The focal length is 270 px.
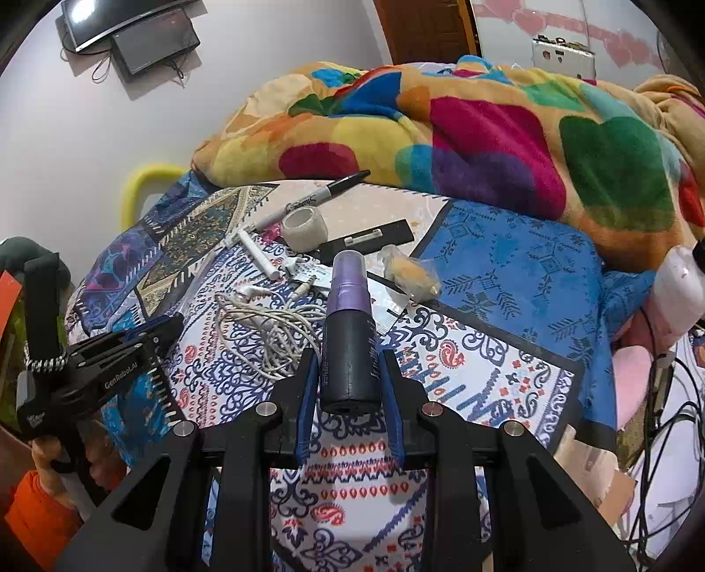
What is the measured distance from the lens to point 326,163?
33.4 centimetres

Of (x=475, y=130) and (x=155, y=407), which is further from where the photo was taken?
(x=475, y=130)

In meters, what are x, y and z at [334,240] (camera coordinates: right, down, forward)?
(-0.008, -0.043, 0.221)

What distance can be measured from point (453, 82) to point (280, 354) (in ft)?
1.189

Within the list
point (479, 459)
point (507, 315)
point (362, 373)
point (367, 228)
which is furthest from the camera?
point (367, 228)

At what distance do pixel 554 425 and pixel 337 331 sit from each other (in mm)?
121

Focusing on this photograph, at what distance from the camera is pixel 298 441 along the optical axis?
67mm

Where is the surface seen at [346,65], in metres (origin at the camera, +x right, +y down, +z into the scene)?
(0.020, -1.813, 1.615)

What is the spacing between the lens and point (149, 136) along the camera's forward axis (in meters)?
0.835

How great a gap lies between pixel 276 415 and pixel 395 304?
114mm

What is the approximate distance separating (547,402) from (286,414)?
0.414 ft

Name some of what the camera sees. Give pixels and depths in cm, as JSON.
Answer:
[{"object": "blue cloth", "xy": [520, 273], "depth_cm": 15.2}, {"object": "black card", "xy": [370, 242], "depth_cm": 20.7}, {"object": "crumpled wrapper", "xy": [409, 273], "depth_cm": 15.6}, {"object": "spray bottle", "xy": [347, 325], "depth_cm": 11.6}]

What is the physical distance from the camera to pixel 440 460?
54mm

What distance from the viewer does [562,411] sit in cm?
9.5

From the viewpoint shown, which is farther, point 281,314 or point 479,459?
point 281,314

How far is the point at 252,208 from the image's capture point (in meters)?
0.325

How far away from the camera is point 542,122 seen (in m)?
0.186

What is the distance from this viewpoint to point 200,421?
157mm
